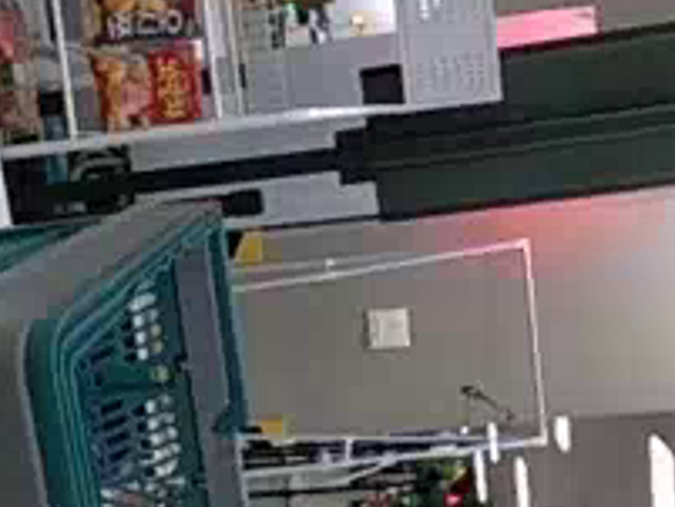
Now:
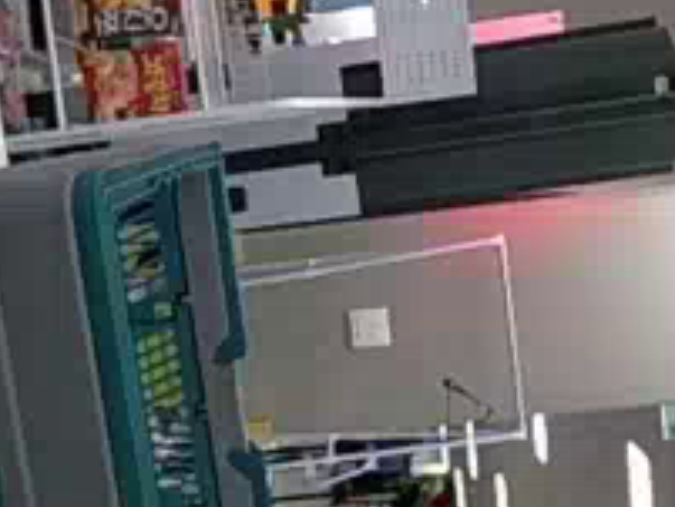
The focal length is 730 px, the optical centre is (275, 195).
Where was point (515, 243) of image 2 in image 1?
[539, 247]
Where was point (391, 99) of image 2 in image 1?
[412, 105]
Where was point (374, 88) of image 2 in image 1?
[395, 94]
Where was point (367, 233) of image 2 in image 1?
[387, 235]
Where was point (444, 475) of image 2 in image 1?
[465, 458]
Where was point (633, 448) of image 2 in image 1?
[657, 445]
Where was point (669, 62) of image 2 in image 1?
out of view
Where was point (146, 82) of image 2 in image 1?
[159, 87]
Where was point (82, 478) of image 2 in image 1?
out of view
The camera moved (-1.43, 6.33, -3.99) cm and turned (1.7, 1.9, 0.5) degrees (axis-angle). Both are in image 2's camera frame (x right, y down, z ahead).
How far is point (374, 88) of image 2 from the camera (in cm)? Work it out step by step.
In image 1: (395, 94)
Lens distortion: small
With the camera's turn undone = (395, 94) rotated by (-1.7, -1.9, -0.5) degrees = (369, 115)
Shift in y = 115 − 88 = 27 px
Pixels from centre = 115 − 195 = -80 px
Depth = (focal length × move down − pixels from centre × move ahead) / shift = (730 × 6.33 − (-80) × (-3.99)) / 27 = (4620.9 − 319.2) / 27 = 4301.7 / 27 = 159.3 cm
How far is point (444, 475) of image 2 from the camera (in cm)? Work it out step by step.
In image 1: (465, 458)
Lens distortion: small
With the camera's turn undone = (465, 458) rotated by (-1.7, -1.9, -0.5) degrees = (444, 479)
Shift in y = 479 − 475 = 4 px, too small to triangulate
Depth ≈ 685.3 cm
